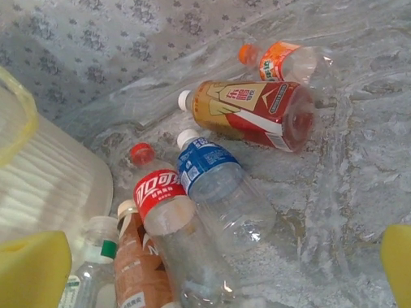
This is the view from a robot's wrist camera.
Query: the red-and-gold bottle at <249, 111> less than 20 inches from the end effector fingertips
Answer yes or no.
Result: Yes
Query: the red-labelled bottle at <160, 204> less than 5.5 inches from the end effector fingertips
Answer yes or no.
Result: No
